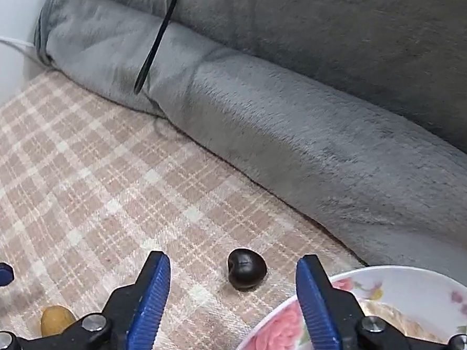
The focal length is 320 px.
- width of the dark fruit (centimetres): 2.4
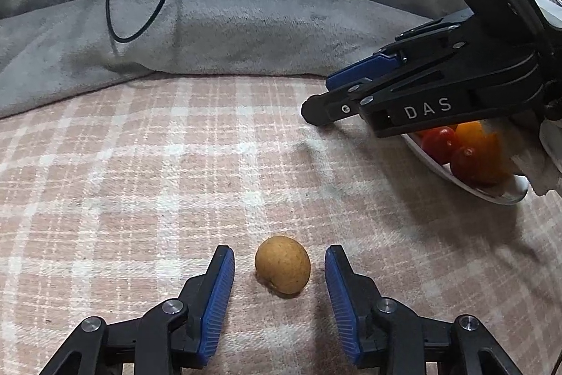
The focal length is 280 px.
- width of the small tan round fruit (centimetres): 2.8
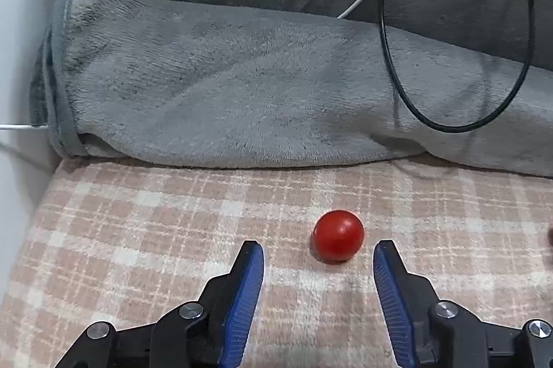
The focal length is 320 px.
- width of the red cherry tomato (centimetres): 2.5
